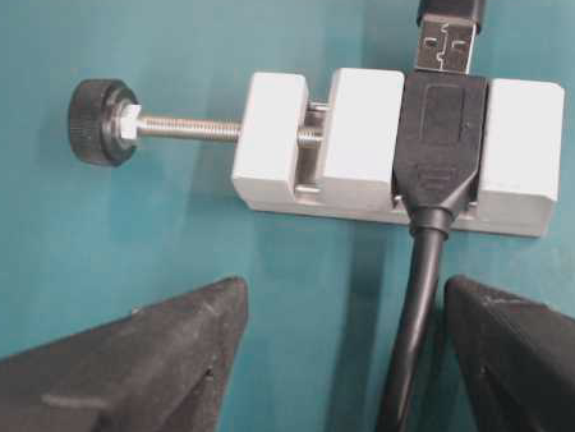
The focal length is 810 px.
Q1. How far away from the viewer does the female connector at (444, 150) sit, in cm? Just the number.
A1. 15.1

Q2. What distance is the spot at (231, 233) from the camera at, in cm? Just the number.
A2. 17.8

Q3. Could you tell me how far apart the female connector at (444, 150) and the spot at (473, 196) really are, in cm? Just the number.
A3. 1.1

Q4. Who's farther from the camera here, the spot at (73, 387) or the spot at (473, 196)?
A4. spot at (473, 196)

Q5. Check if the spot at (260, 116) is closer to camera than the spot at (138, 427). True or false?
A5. false

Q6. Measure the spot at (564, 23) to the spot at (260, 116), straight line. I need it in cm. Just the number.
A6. 7.7

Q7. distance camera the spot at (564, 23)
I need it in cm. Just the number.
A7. 18.8

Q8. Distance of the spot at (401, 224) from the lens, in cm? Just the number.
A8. 17.3

